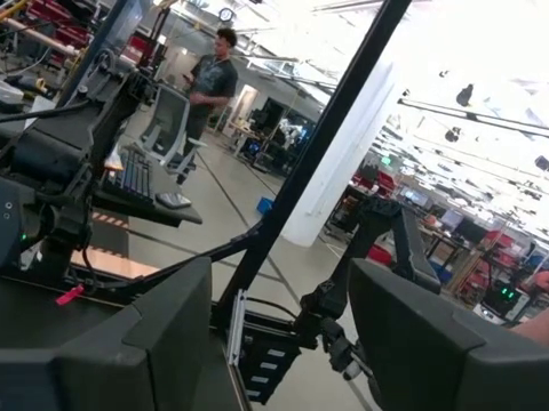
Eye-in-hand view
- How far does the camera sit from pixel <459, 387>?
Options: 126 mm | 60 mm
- 60 mm
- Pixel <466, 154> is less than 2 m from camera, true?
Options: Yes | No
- No
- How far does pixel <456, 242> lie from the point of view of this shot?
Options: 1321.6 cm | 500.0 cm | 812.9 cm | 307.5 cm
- 500.0 cm
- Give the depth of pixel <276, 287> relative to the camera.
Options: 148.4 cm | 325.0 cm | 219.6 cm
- 325.0 cm
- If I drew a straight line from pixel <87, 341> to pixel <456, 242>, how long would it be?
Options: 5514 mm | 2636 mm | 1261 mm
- 5514 mm
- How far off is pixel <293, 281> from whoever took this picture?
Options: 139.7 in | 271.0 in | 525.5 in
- 139.7 in
